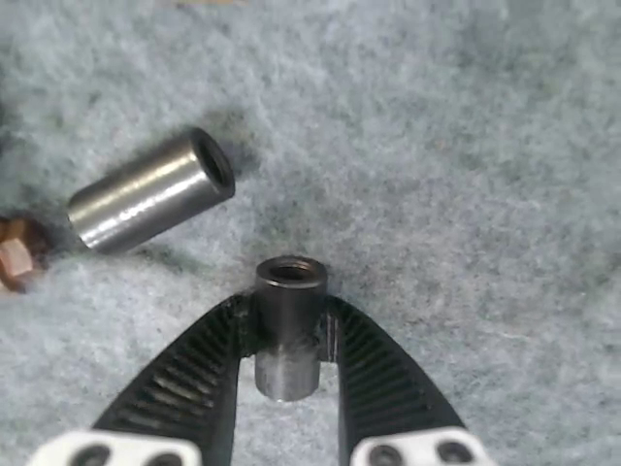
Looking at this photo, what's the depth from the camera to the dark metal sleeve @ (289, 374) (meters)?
approximately 0.11 meters
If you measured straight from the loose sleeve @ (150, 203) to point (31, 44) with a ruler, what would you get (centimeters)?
approximately 5 centimeters
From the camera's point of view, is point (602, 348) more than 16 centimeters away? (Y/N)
N
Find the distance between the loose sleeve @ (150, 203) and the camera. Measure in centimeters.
approximately 10 centimeters
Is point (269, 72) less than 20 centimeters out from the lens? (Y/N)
Y
